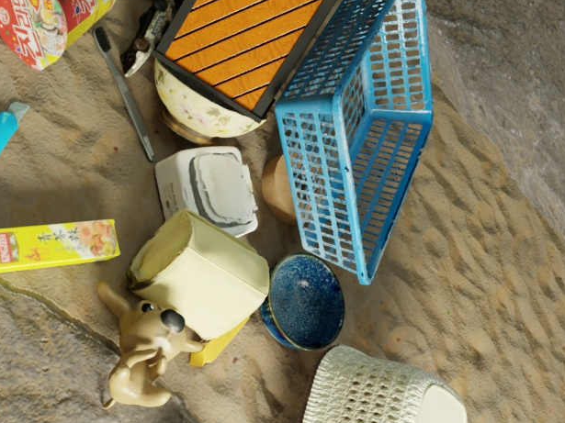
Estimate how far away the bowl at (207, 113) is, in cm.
96.7
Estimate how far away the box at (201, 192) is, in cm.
94.9
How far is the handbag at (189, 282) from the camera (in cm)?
89.3
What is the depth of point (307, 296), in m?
0.96
